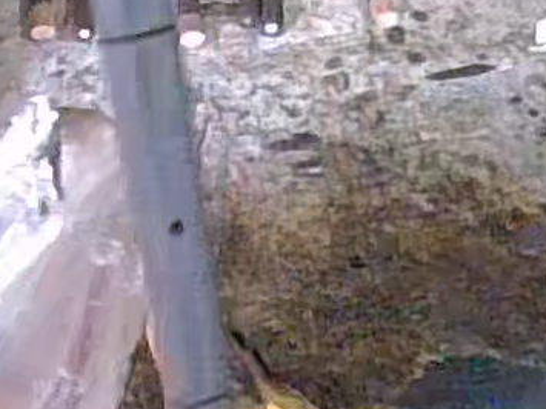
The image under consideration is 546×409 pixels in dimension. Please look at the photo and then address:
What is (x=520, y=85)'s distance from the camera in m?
0.637

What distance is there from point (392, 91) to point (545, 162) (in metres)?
0.098

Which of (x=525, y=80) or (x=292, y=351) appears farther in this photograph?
(x=525, y=80)

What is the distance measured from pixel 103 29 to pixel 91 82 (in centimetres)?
3.6

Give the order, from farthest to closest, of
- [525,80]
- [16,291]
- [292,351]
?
[525,80] → [292,351] → [16,291]

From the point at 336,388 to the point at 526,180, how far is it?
0.178 m

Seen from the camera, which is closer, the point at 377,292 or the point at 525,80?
the point at 377,292

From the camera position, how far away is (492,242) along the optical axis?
22.28 inches

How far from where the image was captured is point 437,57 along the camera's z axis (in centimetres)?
64.5

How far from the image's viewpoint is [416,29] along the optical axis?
2.153 feet

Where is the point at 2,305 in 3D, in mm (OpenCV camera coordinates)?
(-81, 30, 301)

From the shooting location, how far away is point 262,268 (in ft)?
1.796

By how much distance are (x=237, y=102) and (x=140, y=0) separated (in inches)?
4.07

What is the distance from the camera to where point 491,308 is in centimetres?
54.1

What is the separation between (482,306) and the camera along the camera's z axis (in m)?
0.541

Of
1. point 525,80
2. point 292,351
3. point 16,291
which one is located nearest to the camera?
point 16,291

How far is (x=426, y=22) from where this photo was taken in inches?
26.00

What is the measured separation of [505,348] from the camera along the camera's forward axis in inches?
20.70

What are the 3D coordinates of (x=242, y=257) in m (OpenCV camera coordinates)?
(-0.017, 0.028, 0.549)

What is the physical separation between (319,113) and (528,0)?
17.7cm

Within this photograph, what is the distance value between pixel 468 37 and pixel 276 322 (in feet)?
0.805

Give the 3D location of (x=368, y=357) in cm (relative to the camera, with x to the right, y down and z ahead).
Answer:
(4.7, 7.5, 51.8)
